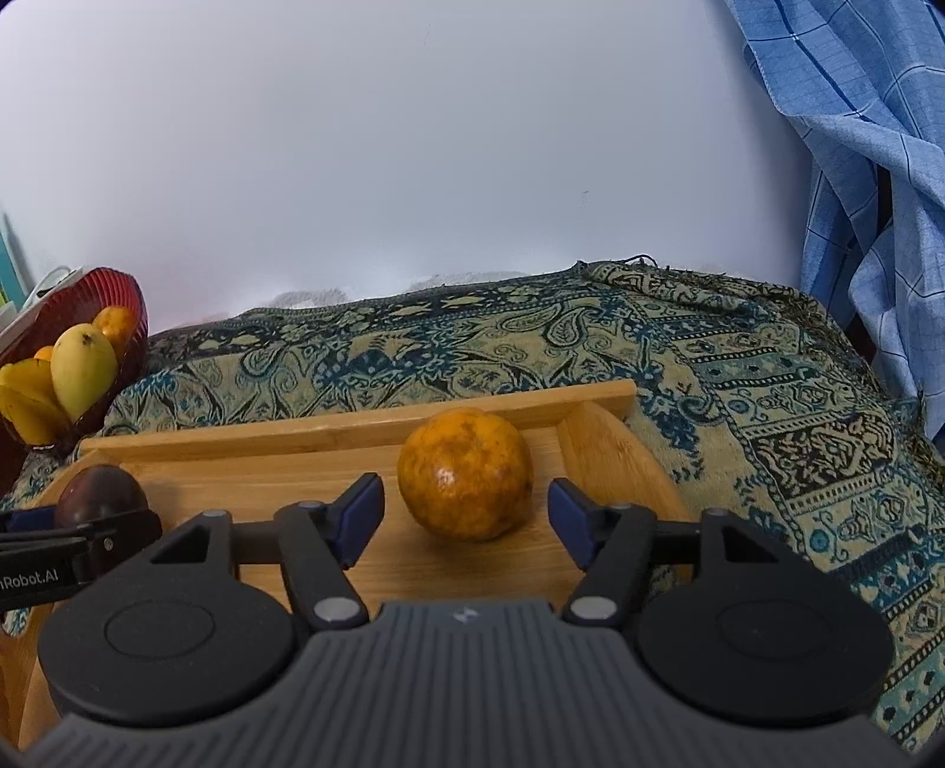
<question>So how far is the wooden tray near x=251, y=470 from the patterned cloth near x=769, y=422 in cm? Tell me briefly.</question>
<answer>My estimate is 29.4 cm.</answer>
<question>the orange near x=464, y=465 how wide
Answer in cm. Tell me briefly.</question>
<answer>5.1 cm or so.</answer>
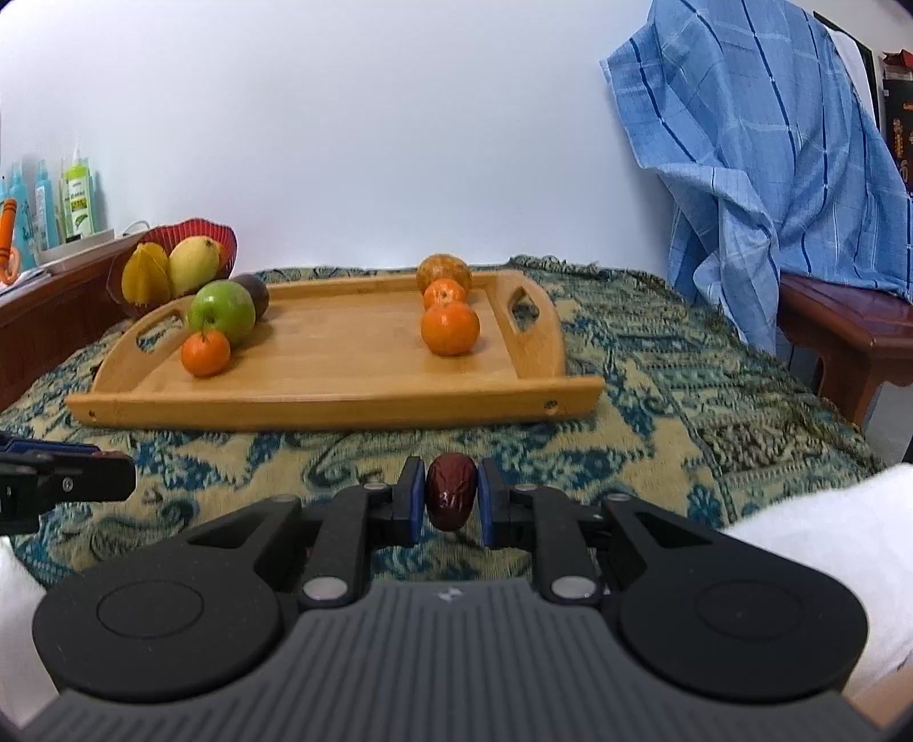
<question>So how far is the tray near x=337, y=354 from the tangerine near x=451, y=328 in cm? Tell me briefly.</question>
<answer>My estimate is 9.1 cm.</answer>
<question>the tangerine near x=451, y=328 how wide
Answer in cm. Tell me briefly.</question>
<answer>4.2 cm or so.</answer>
